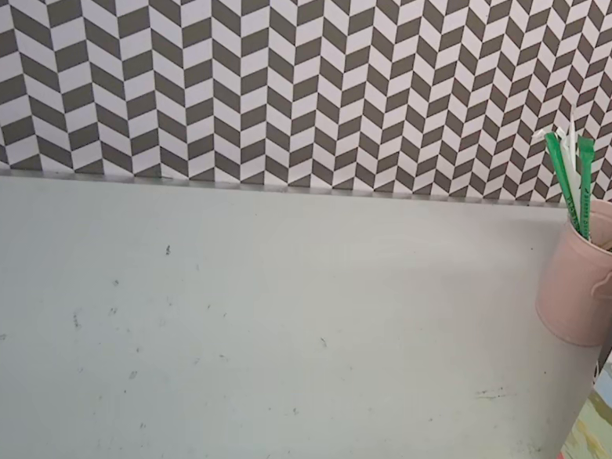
**Out of point (475, 190) and the pink cup at pixel (573, 292), which is closer in?**
pink cup at pixel (573, 292)

**Work out how far point (355, 420) is from the camera's viewpoint. In inches, please.**
17.2

**Find the distance between point (266, 155) and the camera. In inches, please.**
26.9

**Is point (275, 324) nearer to the point the photo was taken from than point (253, 66)? True or false?**
True

**How distant is the pink cup at pixel (573, 292) from point (253, 66) (inches)?**
16.1

**Report the point-to-point distance between point (475, 190) and point (501, 157). In inches, please.**
2.3

